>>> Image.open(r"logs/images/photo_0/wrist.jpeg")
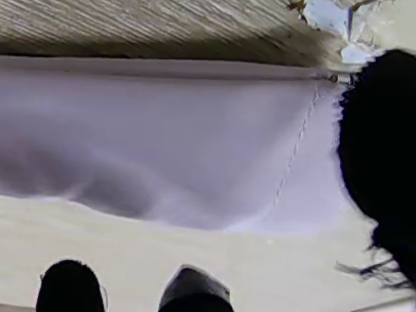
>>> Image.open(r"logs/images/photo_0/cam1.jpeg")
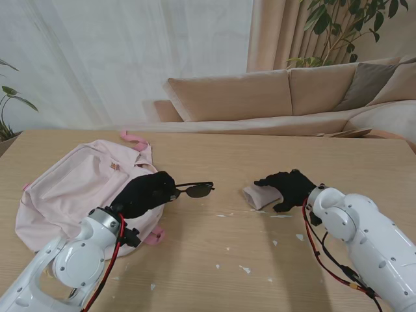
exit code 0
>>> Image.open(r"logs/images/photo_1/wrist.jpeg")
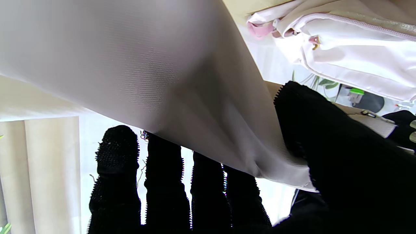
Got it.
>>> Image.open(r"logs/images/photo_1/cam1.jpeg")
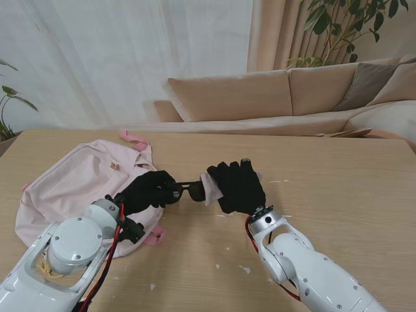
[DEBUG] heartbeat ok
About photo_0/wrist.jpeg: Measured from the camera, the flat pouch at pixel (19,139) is 17 cm away.
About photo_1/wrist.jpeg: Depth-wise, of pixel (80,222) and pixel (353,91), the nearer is pixel (80,222).
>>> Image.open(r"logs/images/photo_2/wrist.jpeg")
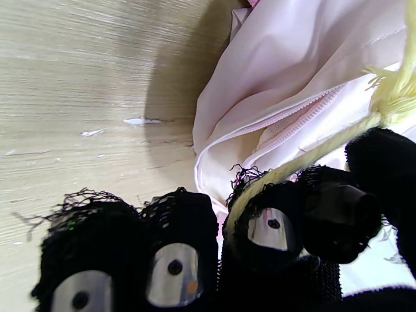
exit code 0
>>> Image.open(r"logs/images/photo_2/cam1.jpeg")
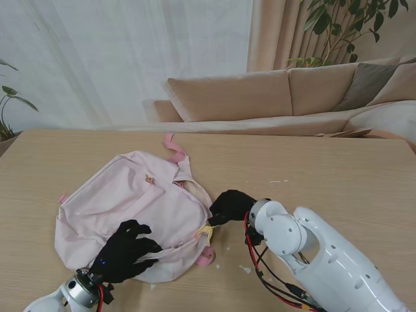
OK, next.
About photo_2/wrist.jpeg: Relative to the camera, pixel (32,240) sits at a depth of 23 cm.
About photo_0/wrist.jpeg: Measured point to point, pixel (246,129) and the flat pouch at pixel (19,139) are 7 cm apart.
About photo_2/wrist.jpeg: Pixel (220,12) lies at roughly 15 cm from the camera.
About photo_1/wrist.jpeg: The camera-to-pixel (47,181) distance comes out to 36 cm.
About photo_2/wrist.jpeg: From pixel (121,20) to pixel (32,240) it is 22 cm.
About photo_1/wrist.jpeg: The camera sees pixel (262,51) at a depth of 64 cm.
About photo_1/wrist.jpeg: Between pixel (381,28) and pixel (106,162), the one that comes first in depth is pixel (106,162).
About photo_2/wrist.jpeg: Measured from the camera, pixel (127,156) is 21 cm away.
